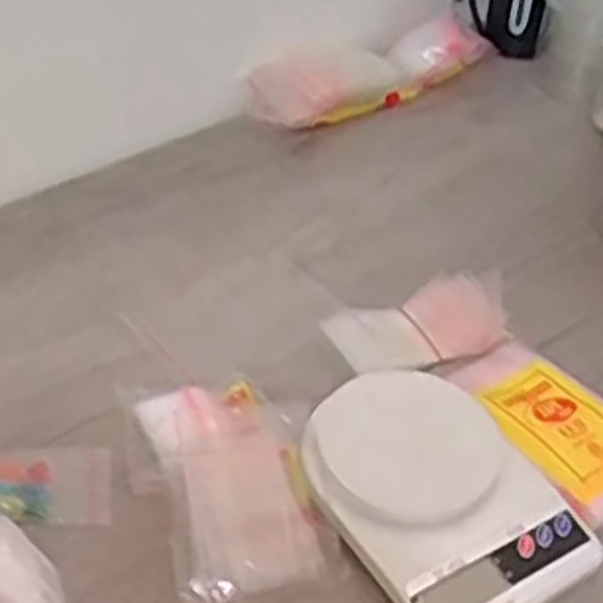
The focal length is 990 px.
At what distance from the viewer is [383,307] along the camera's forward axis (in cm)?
74.4

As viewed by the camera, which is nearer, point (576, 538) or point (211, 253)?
point (576, 538)

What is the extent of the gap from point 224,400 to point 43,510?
141 mm

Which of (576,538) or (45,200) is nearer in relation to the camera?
(576,538)

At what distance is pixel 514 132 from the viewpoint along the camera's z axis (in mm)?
938

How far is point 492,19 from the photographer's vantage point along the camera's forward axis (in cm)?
108.8

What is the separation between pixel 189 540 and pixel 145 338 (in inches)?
7.63

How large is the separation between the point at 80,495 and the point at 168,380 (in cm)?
11.6

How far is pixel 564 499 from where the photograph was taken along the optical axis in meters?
0.604

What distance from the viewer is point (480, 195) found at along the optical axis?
2.855ft

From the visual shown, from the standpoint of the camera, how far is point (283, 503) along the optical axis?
0.589m

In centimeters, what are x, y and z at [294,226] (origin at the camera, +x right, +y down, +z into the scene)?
(-0.6, -6.3, 83.4)

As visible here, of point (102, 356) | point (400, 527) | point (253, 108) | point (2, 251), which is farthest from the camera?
point (253, 108)

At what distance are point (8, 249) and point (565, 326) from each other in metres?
0.437

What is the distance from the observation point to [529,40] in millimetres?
1042

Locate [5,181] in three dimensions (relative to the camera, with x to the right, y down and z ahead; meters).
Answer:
(-0.244, -0.099, 0.819)

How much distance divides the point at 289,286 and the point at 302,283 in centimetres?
1.0

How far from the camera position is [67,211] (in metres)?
0.822

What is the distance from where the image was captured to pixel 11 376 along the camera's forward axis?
68.7 centimetres

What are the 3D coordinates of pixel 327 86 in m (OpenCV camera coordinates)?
(0.025, -0.204, 0.950)

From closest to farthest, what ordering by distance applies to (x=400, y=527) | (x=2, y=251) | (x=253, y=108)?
(x=400, y=527)
(x=2, y=251)
(x=253, y=108)

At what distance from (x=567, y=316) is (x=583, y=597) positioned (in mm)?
240

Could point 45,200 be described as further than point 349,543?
Yes
